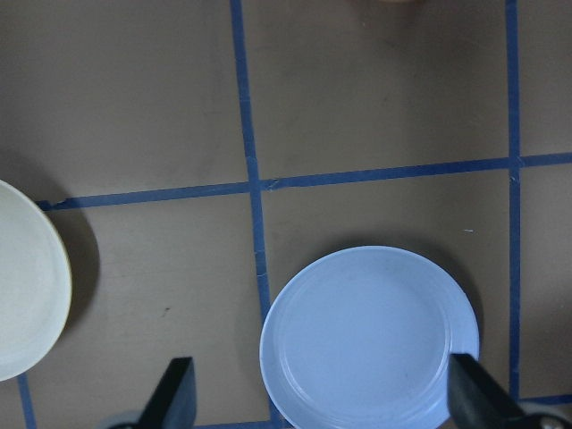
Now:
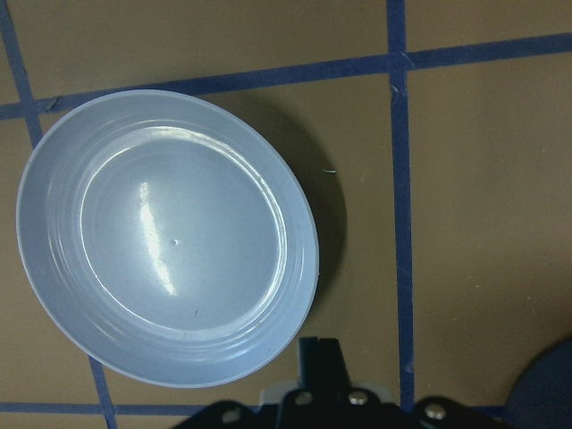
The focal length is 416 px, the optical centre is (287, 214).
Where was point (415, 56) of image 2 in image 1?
[525, 159]
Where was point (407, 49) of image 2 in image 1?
[521, 154]
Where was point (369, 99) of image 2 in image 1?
[496, 184]
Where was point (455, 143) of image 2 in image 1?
[548, 212]
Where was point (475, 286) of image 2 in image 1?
[560, 306]
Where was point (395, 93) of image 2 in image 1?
[512, 181]
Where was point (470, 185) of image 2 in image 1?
[557, 239]
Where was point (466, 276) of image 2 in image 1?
[554, 300]
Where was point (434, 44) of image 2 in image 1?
[536, 152]
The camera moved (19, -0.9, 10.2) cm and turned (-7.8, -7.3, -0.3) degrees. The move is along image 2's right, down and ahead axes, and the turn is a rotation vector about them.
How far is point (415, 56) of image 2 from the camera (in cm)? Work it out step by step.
In image 1: (525, 159)
Lens distortion: small
Without the rotation = (525, 159) rotated by (7.8, 7.3, 0.3) degrees = (611, 94)
Disparity in x = 611 - 415 = 196 px
Pixels from centre = 611 - 287 = 324 px
Depth = (focal length * move right - pixels from centre * move ahead) / disparity = (416 * 19 - 324 * 10.2) / 196 = (7904 - 3304.8) / 196 = 4599.2 / 196 = 23.5 cm
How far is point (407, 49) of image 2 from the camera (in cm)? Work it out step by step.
In image 1: (521, 154)
Lens distortion: small
Without the rotation = (521, 154) rotated by (7.8, 7.3, 0.3) degrees = (606, 88)
Disparity in x = 606 - 407 = 199 px
Pixels from centre = 606 - 287 = 319 px
Depth = (focal length * move right - pixels from centre * move ahead) / disparity = (416 * 19 - 319 * 10.2) / 199 = (7904 - 3253.8) / 199 = 4650.2 / 199 = 23.4 cm
